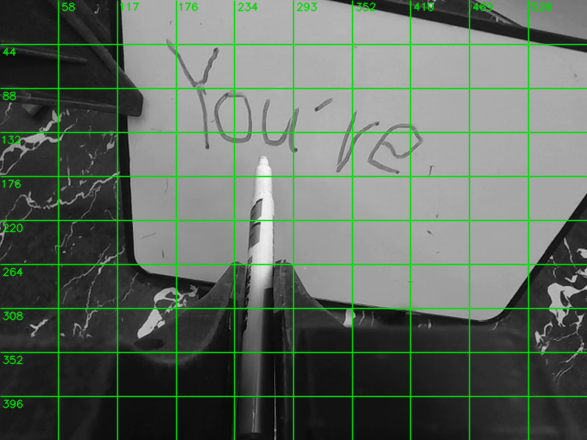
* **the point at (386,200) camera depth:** 26.0 cm
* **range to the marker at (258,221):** 15.8 cm
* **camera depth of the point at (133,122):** 23.1 cm
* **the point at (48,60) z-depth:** 18.9 cm
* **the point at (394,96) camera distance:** 22.2 cm
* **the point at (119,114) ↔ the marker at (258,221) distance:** 12.7 cm
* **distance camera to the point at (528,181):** 25.1 cm
